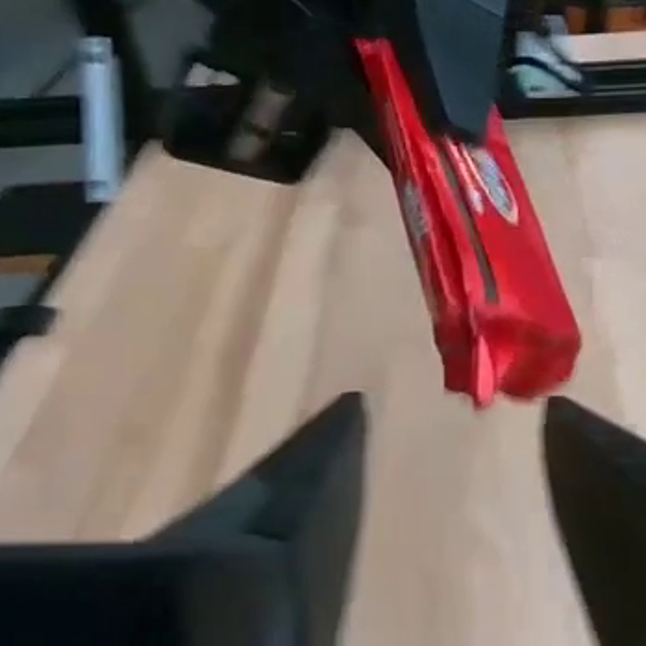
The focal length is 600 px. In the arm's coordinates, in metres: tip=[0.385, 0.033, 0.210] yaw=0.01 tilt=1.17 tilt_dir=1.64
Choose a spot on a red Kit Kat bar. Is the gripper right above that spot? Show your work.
Red Kit Kat bar: pixel (504, 323)
Spot straight below the gripper: (462, 418)
Gap right in the picture ≈ 0.008 m
Gap up in the picture ≈ 0.002 m
Picture right, in the arm's axes = (cos(yaw), sin(yaw)) = (cos(0.01), sin(0.01)) = (1.000, 0.010)
Picture up, in the arm's axes = (-sin(yaw), cos(yaw)) = (-0.010, 1.000)
Move = gap right × picture right + gap up × picture up = 0.008 × (1.000, 0.010) + 0.002 × (-0.010, 1.000) = (0.008, 0.002) m
Goal = tip + move = (0.385, 0.033) + (0.008, 0.002) = (0.393, 0.035) m
Distance to move = √(0.008² + 0.002²) = 0.008 m
Lined up (within 0.02 m)? 0.008 < 0.02, so yes
